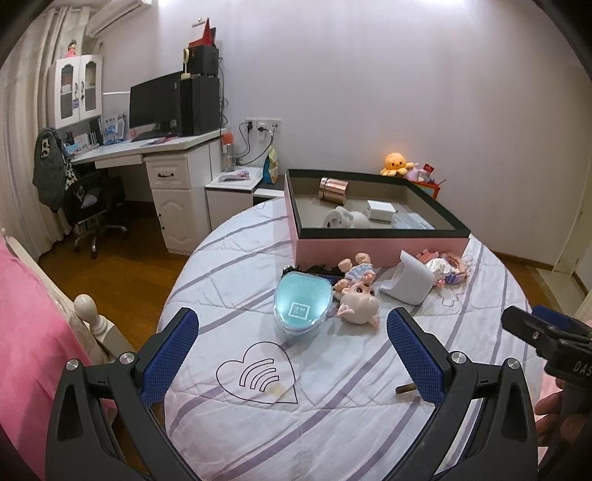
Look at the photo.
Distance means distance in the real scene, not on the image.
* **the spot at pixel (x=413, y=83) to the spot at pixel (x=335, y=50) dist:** 52.9 centimetres.
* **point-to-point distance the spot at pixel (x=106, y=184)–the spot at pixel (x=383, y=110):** 206.5 centimetres.
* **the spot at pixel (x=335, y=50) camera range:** 100.1 centimetres.
